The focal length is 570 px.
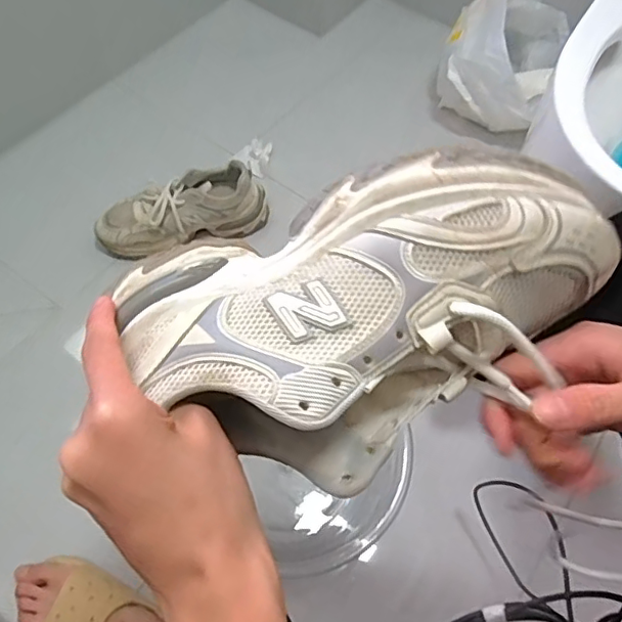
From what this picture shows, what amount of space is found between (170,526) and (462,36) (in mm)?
1069

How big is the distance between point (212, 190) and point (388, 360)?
776mm

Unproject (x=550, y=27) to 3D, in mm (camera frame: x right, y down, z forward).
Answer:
(503, -595, 1200)

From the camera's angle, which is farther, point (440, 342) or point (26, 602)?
point (26, 602)

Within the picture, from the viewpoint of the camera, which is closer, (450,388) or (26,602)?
(450,388)

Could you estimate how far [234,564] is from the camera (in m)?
0.254

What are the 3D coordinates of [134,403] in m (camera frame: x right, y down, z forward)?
(-0.080, 0.042, 0.260)

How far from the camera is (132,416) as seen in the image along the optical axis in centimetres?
25.4

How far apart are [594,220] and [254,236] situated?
2.631 feet

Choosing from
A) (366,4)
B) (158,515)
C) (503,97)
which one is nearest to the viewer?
(158,515)

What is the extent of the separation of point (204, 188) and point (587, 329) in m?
0.800

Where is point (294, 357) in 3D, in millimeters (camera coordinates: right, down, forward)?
(-8, 22, 276)

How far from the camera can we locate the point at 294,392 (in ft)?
0.882

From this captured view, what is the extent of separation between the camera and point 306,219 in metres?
0.315

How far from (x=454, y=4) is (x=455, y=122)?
0.363 m

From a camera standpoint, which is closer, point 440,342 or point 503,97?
point 440,342

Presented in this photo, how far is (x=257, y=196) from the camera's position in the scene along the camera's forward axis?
1.017 m

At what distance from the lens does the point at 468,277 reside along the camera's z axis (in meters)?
0.287

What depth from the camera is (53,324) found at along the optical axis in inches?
37.61

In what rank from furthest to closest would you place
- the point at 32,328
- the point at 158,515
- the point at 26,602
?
the point at 32,328 > the point at 26,602 > the point at 158,515

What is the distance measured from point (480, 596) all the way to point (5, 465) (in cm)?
70.0

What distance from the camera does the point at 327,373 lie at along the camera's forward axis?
27.4cm

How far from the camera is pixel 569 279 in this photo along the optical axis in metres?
0.296
